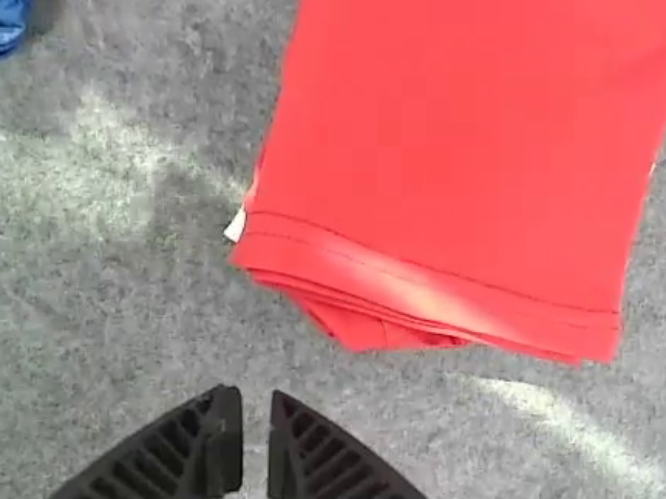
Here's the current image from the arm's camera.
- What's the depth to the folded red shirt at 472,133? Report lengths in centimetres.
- ~24.3 cm.
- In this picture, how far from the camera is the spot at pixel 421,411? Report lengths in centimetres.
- ~30.2 cm.
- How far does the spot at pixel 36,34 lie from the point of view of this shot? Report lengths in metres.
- ~0.241 m.
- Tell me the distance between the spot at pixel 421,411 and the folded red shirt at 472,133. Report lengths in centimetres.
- ~12.5 cm.
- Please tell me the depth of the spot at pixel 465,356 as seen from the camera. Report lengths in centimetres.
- ~30.7 cm.
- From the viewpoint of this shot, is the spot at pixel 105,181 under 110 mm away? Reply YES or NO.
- NO.
